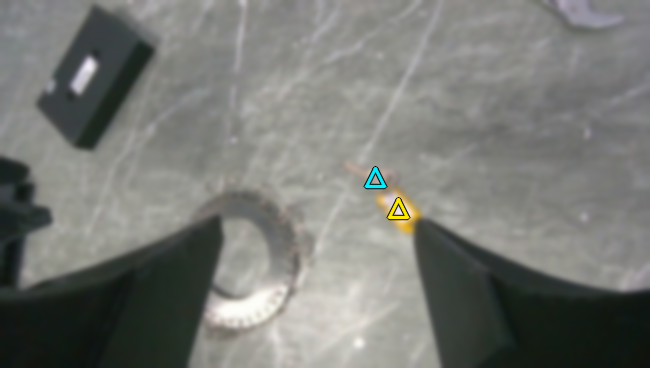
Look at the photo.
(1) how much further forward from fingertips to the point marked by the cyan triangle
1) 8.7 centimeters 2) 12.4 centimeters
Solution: 2) 12.4 centimeters
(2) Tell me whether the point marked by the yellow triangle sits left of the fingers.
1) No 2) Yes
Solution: 1) No
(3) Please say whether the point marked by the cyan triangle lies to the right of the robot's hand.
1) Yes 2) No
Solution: 1) Yes
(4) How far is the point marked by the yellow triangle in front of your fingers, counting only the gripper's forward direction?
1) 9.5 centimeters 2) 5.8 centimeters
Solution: 1) 9.5 centimeters
